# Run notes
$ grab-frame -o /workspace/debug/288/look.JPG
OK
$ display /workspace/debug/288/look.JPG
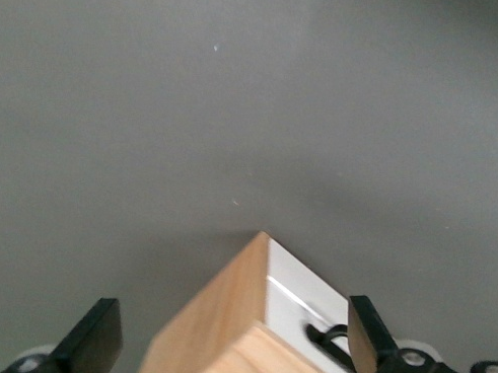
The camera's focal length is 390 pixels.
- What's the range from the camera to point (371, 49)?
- Roughly 47.5 cm.
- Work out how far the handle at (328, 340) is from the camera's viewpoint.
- About 41.3 cm from the camera.
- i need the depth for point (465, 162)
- Approximately 51.1 cm.
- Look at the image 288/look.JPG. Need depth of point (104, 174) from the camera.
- That's 54.9 cm.
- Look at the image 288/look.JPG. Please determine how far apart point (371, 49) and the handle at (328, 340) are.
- My estimate is 34.4 cm.
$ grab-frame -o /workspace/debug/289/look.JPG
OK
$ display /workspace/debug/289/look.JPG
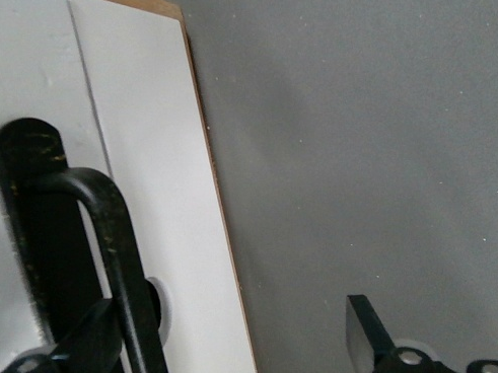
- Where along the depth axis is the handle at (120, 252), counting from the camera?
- Around 13.4 cm.
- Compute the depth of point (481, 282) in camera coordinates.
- Looks like 25.3 cm.
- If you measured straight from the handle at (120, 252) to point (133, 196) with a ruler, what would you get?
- Straight line: 6.9 cm.
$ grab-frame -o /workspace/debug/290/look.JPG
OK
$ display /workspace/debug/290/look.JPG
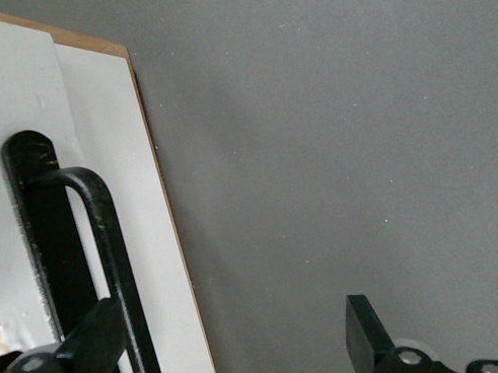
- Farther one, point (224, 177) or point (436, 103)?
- Point (224, 177), it's more distant.
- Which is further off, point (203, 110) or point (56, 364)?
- Point (203, 110) is further.
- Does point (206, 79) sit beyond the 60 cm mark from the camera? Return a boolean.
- false
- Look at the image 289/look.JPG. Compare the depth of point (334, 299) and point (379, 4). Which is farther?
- Point (334, 299) is deeper.
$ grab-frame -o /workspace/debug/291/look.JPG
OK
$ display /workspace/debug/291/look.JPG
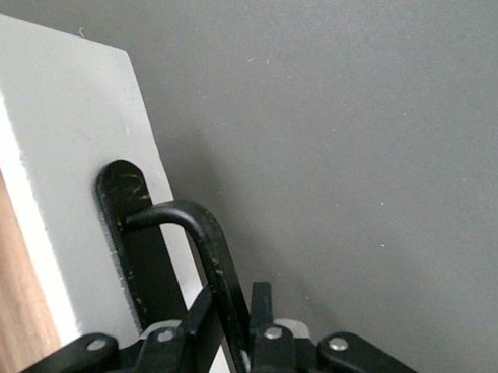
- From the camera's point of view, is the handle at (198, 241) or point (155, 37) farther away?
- Point (155, 37), by depth.
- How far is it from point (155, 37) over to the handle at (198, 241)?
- Estimated: 22.6 cm.
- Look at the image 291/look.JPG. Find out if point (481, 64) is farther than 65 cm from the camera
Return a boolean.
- false
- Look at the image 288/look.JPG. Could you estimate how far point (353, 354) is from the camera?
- About 14.4 cm.
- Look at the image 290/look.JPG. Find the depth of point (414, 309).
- That's 31.9 cm.
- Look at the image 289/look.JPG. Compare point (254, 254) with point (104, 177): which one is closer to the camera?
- Point (104, 177) is nearer the lens.
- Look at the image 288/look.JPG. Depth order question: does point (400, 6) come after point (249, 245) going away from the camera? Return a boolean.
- false
